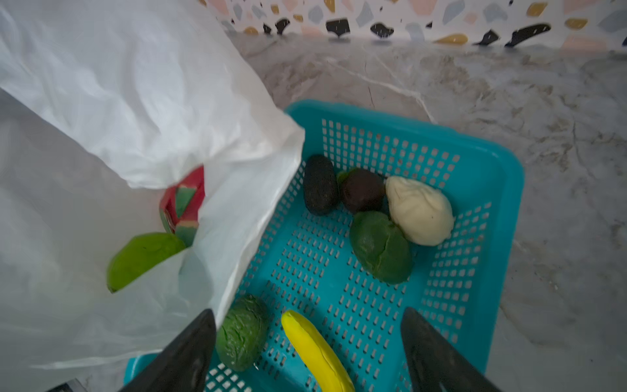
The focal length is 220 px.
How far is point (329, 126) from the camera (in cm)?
29.5
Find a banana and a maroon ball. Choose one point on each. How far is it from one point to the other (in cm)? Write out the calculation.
Banana: pixel (315, 349), depth ≈ 23.6 cm
Maroon ball: pixel (361, 194), depth ≈ 27.8 cm
Offset across the image ≈ 16.7 cm
Depth offset = 27.8 - 23.6 = 4.2 cm
Total distance = √(offset across the image² + depth offset²) = √(16.7² + 4.2²) = 17.2 cm
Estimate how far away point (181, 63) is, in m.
0.103
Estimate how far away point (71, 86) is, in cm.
10.3
